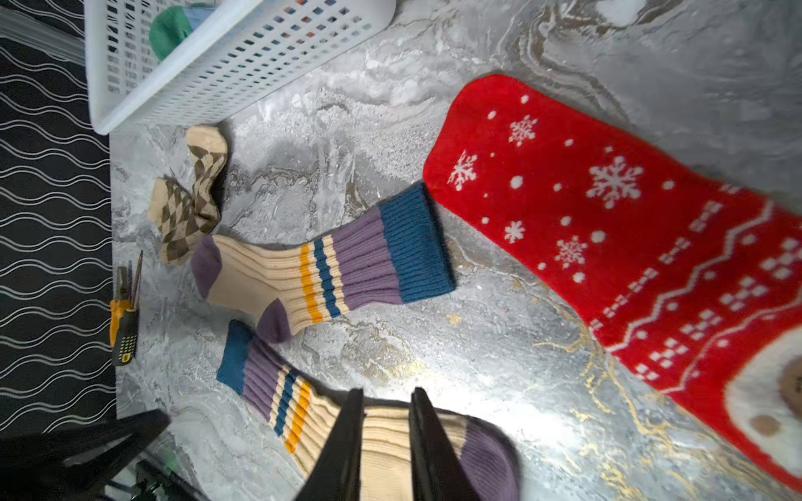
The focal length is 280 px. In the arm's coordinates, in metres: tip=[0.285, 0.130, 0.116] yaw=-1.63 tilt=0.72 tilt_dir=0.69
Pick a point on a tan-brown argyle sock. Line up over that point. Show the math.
Tan-brown argyle sock: at (185, 216)
Where the gripper would land: (475, 334)
Offset right in the picture: about -0.366 m
Offset up in the picture: about 0.097 m
Picture right, in the arm's axes = (cos(yaw), sin(yaw)) = (cos(-1.63), sin(-1.63)) = (-0.059, -0.998)
Picture up, in the arm's axes = (-sin(yaw), cos(yaw)) = (0.998, -0.059)
Move = offset right * picture right + offset up * picture up = -0.366 * (-0.059, -0.998) + 0.097 * (0.998, -0.059) = (0.118, 0.360) m
Target = tip + move = (0.285, 0.130) + (0.118, 0.360) = (0.403, 0.490) m
Length of the move = sqrt(0.118^2 + 0.360^2) = 0.379 m
Lined up before moving (within 0.02 m)? 0.379 >= 0.02, so no
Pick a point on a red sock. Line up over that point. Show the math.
Red sock: at (669, 254)
Where the gripper would land: (475, 334)
Offset right in the picture: about 0.093 m
Offset up in the picture: about 0.050 m
Picture right, in the arm's axes = (cos(yaw), sin(yaw)) = (cos(-1.63), sin(-1.63)) = (-0.059, -0.998)
Picture up, in the arm's axes = (-sin(yaw), cos(yaw)) = (0.998, -0.059)
Move = offset right * picture right + offset up * picture up = 0.093 * (-0.059, -0.998) + 0.050 * (0.998, -0.059) = (0.044, -0.096) m
Target = tip + move = (0.285, 0.130) + (0.044, -0.096) = (0.329, 0.034) m
Length of the move = sqrt(0.044^2 + (-0.096)^2) = 0.106 m
Lined up before moving (within 0.02 m)? 0.106 >= 0.02, so no
